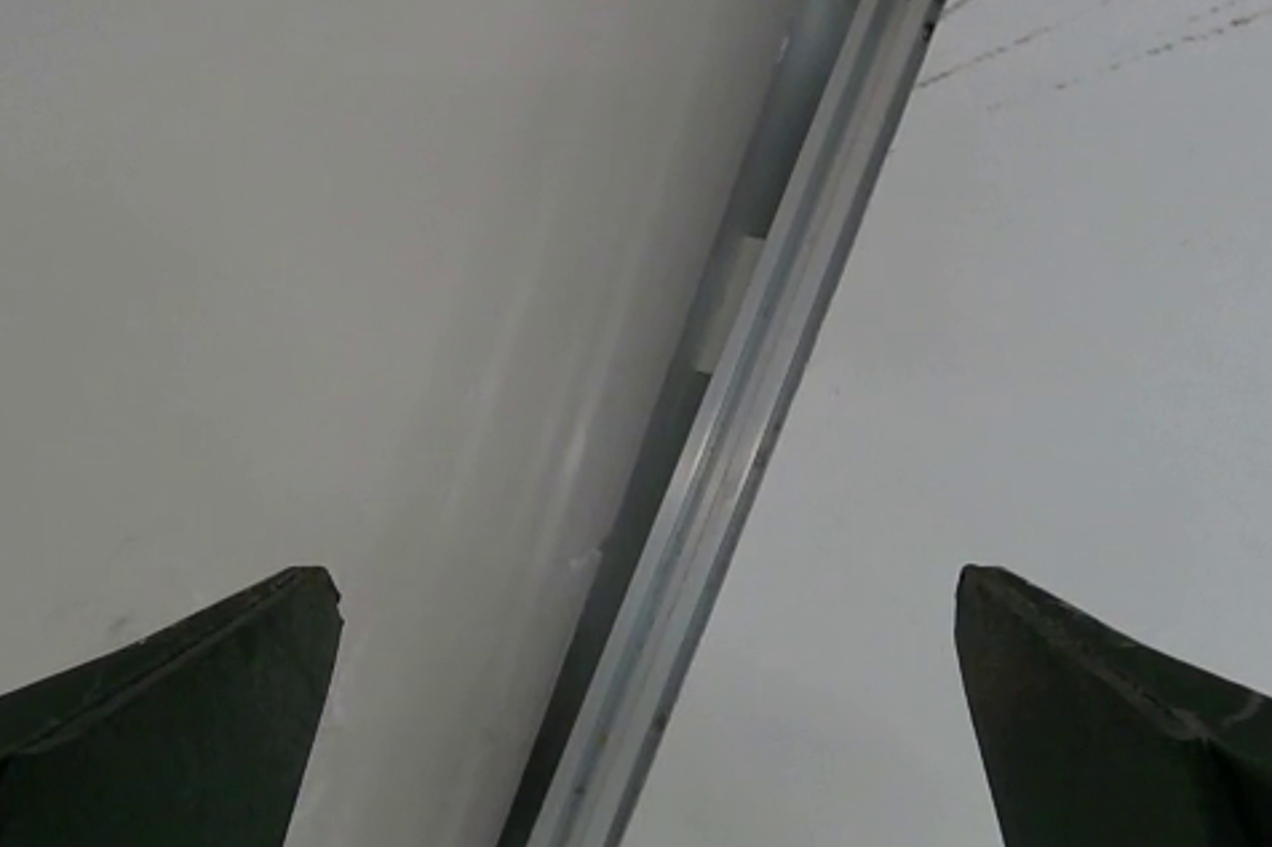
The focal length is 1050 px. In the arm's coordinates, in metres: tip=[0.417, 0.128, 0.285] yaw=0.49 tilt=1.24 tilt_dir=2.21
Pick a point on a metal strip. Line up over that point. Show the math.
Metal strip: pixel (578, 832)
Spot straight below the gripper: (956, 727)
Gap right in the image: about -0.171 m
Gap up in the image: about -0.037 m
Image right, in the arm's axes = (cos(yaw), sin(yaw)) = (cos(0.49), sin(0.49)) = (0.882, 0.471)
Image up, in the arm's axes = (-sin(yaw), cos(yaw)) = (-0.471, 0.882)
Move = gap right * image right + gap up * image up = -0.171 * (0.882, 0.471) + (-0.037) * (-0.471, 0.882) = (-0.133, -0.113) m
Goal = tip + move = (0.417, 0.128) + (-0.133, -0.113) = (0.284, 0.015) m
Length of the move = sqrt((-0.133)^2 + (-0.113)^2) = 0.175 m
Already lined up (within 0.02 m)? 0.175 >= 0.02, so no
